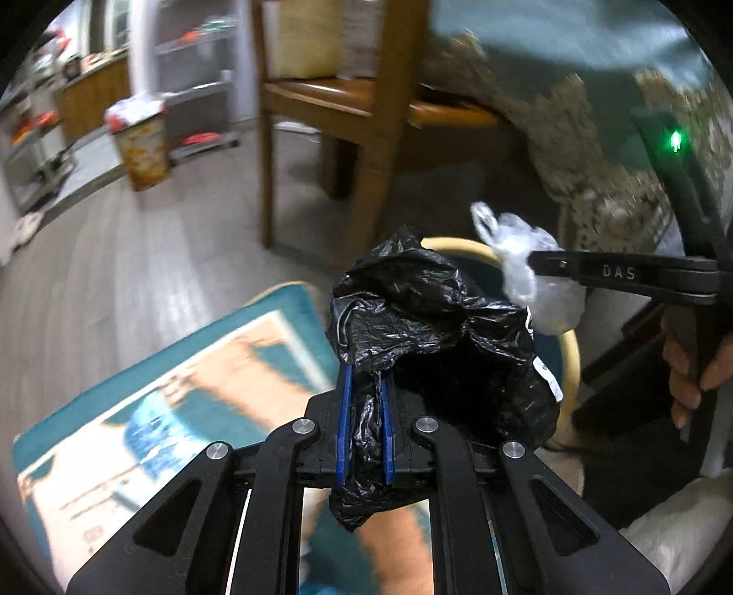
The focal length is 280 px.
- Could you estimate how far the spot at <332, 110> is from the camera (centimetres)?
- 27.5 centimetres.
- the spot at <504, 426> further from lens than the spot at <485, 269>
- No.
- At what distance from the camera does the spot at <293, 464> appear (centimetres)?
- 6.2 centimetres.
